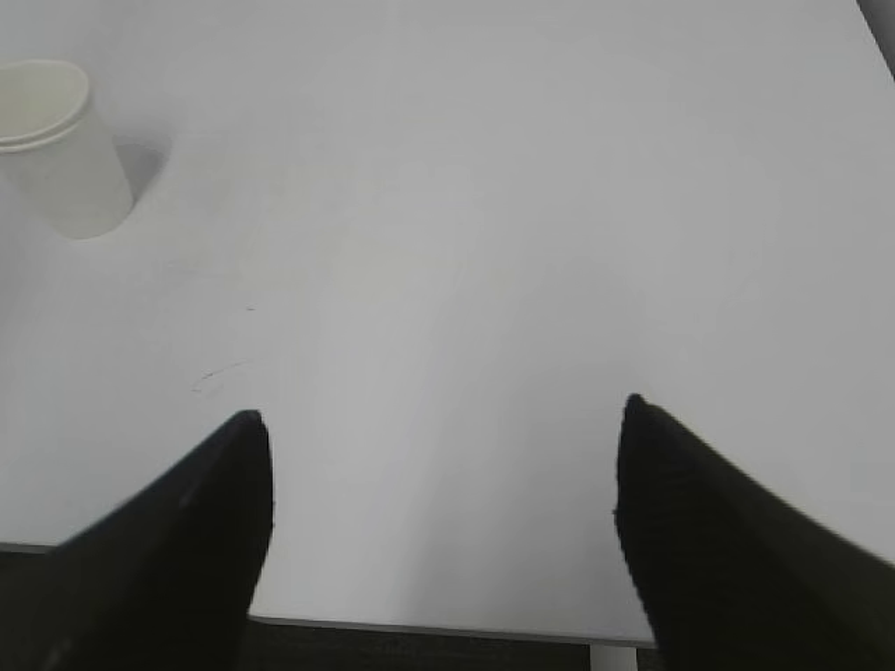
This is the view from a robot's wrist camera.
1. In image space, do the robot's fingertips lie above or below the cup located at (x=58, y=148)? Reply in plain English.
The robot's fingertips appear below the cup located at (x=58, y=148) in the picture.
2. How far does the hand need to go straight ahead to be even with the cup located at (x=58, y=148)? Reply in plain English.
Still 29.6 cm.
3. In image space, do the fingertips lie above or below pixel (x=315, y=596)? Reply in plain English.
In the photo, the fingertips are above pixel (x=315, y=596).
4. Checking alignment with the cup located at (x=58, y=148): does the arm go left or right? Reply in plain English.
Confirmed: left.
